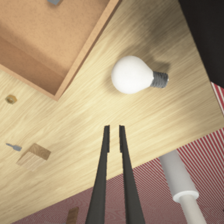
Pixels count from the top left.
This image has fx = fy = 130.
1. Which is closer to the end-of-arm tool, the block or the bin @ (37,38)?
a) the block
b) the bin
b)
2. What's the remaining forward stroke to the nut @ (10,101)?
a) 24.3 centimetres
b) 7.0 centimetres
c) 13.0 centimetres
c)
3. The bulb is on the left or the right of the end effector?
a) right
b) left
a)
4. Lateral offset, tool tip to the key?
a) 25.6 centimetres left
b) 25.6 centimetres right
a)
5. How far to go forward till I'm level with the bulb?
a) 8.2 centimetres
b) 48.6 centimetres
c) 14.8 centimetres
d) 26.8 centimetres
a)
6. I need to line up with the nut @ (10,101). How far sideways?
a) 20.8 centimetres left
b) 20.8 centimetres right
a)
